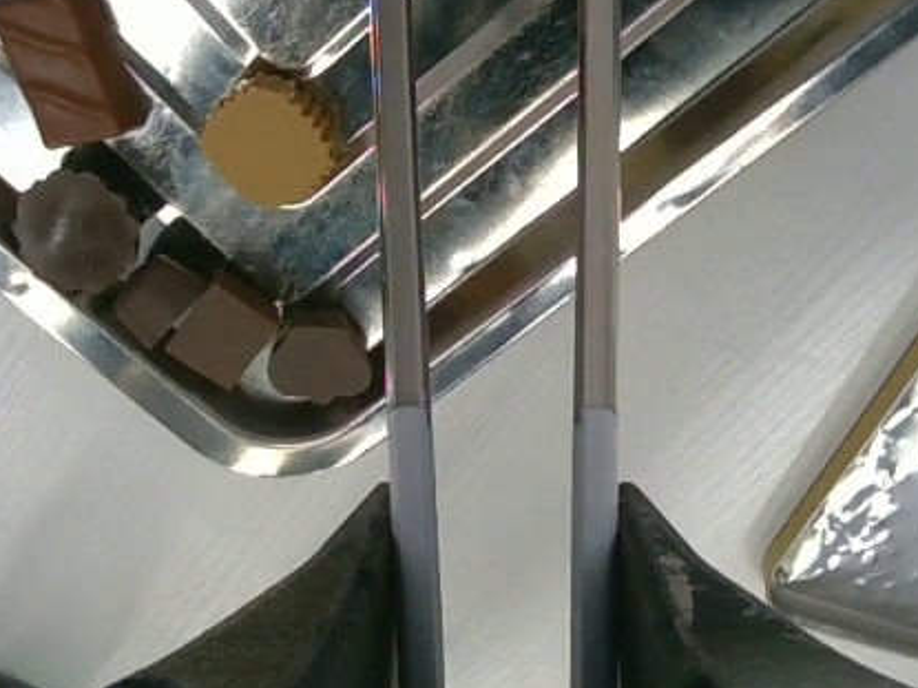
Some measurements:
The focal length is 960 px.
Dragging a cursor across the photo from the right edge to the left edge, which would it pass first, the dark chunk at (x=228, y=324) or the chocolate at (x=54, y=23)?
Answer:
the dark chunk
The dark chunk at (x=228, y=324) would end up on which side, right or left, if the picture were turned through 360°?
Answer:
left
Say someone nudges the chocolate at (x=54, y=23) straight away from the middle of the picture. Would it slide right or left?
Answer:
left
